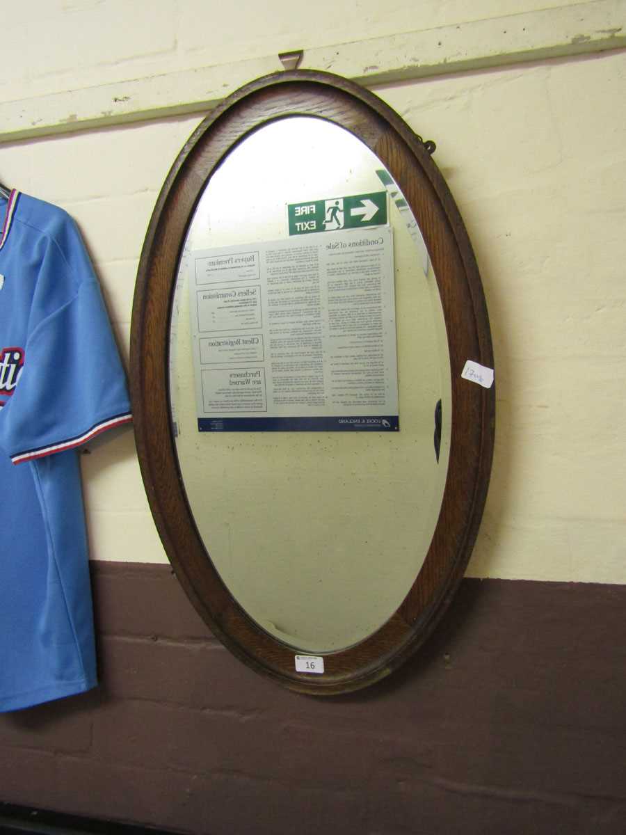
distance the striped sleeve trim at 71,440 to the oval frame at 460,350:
21.7 in
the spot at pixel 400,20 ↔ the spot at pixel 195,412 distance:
23.0 in
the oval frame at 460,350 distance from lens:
33.4 in
